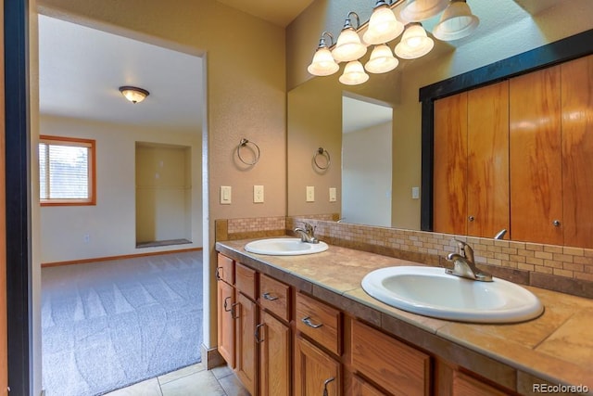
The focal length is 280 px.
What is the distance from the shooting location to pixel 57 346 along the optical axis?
2.05 meters

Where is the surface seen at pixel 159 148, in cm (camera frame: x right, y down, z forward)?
(-268, -96, 549)

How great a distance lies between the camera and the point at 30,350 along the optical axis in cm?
119

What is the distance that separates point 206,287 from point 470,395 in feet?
5.23

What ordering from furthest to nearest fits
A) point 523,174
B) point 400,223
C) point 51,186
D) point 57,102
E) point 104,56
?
1. point 51,186
2. point 57,102
3. point 104,56
4. point 400,223
5. point 523,174

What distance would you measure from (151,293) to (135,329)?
2.91 ft

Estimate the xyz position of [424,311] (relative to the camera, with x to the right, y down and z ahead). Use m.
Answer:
(0.31, 0.27, 0.68)

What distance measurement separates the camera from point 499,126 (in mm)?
1045

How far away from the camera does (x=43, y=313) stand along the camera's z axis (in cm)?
262

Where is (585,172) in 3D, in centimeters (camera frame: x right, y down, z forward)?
(89, -8, 86)

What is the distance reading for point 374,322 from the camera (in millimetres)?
759

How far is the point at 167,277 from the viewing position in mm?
3740

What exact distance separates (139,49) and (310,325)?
248 centimetres

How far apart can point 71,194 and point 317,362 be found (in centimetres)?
510

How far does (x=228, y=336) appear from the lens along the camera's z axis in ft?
5.33

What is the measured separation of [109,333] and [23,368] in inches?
50.0

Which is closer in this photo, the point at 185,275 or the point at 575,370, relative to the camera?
the point at 575,370

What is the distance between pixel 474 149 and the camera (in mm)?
1119

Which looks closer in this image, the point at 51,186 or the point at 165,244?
the point at 51,186

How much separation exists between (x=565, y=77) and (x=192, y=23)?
1817mm

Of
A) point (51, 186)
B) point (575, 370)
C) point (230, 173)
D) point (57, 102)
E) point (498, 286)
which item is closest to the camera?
point (575, 370)

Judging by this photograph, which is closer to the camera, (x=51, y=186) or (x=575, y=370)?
(x=575, y=370)

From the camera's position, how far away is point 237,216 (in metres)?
1.85
